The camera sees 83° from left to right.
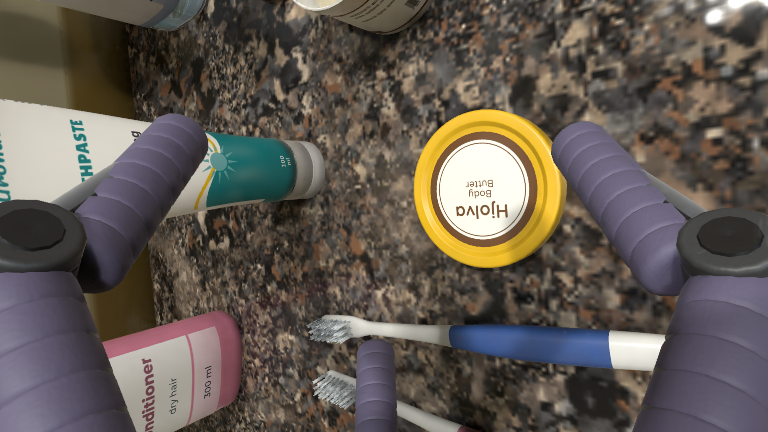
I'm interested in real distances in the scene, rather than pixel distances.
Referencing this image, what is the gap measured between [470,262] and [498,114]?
0.066 m

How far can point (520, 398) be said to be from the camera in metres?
0.199

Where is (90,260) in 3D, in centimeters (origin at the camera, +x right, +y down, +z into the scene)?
(-4.7, 0.7, 7.0)

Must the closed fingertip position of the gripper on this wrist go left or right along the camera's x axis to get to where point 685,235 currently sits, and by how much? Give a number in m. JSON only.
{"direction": "right", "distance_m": 0.050}

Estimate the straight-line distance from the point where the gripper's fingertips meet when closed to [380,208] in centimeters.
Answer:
11.0

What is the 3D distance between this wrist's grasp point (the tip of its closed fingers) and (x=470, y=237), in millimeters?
81

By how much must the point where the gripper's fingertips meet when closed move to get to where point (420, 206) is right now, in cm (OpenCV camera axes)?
(1.9, -0.8, 8.3)

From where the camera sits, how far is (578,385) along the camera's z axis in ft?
0.601

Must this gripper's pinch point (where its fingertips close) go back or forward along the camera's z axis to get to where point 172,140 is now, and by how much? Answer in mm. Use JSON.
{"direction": "back", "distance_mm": 34}

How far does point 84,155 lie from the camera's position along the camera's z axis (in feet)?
0.576

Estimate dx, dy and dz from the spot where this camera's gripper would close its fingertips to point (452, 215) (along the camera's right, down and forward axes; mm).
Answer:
(33, -3, 74)

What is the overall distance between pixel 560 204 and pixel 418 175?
0.067m

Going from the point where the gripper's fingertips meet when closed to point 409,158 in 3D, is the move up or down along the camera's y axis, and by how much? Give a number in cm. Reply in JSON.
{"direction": "up", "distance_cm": 3.3}

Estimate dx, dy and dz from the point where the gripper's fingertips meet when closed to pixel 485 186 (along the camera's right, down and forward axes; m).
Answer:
(0.046, -0.016, 0.063)

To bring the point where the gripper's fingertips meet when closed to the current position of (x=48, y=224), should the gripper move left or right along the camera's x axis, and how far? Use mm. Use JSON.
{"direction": "left", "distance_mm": 49}

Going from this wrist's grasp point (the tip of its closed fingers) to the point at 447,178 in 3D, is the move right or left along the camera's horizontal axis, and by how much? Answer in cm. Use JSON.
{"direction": "right", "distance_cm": 3.1}

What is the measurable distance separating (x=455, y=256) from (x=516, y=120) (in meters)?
0.066

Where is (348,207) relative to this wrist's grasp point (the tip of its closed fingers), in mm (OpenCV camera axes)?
(-19, -8, 124)

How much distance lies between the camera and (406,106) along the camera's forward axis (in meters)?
0.224

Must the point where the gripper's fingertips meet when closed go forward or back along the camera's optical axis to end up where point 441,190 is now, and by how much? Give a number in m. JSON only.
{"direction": "forward", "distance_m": 0.077}
